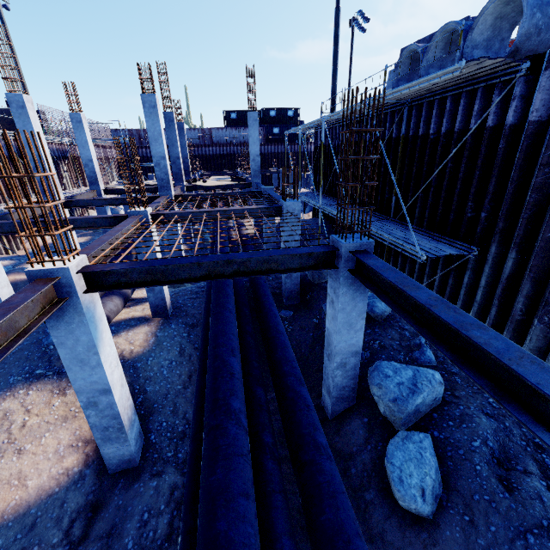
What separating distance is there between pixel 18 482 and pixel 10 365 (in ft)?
11.3

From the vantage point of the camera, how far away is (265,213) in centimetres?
970

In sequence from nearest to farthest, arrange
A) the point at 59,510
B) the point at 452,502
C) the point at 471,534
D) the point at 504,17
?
the point at 471,534 < the point at 452,502 < the point at 59,510 < the point at 504,17

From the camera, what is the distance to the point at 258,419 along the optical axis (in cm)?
486

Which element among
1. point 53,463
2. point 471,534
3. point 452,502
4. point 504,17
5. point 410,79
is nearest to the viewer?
point 471,534

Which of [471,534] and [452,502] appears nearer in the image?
[471,534]

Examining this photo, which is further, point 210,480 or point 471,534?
point 471,534

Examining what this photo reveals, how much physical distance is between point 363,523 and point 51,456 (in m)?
6.58

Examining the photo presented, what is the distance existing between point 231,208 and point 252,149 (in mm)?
10137

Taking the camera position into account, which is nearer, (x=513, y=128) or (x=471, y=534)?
(x=471, y=534)

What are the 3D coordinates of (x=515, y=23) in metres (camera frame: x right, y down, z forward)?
(6.43, -6.73, 7.36)

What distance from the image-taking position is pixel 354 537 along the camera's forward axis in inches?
132

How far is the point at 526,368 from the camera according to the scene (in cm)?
218

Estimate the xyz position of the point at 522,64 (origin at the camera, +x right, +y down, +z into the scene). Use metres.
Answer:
(5.08, -4.31, 5.64)

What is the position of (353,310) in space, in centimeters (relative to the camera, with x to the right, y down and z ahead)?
(156, 71, 546)

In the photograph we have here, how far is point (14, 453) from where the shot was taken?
19.7ft

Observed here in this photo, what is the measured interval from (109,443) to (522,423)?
6.78 metres

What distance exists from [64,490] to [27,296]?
4761mm

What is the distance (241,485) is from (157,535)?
3.15 meters

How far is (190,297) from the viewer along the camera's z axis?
1177 cm

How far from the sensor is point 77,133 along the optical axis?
15.7m

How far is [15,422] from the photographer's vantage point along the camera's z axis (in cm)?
649

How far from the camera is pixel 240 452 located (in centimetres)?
372
